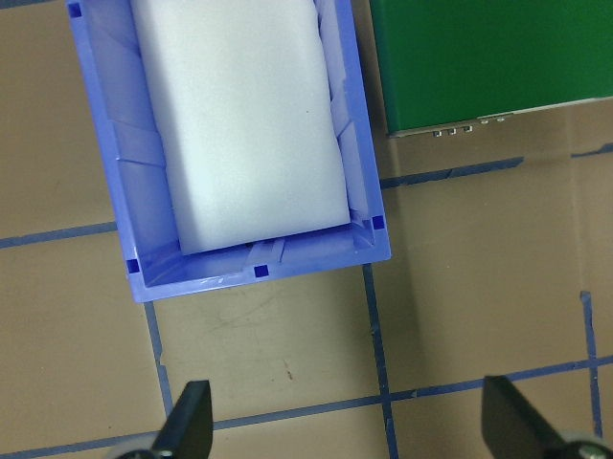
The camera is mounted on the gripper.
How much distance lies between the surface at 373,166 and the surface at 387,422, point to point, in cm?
31.2 cm
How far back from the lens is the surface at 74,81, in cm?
45.0 cm
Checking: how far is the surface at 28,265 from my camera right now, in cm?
47.1 cm
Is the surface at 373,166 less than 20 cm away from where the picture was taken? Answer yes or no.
no
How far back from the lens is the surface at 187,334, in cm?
48.2 cm
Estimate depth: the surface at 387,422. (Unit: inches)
19.6 in
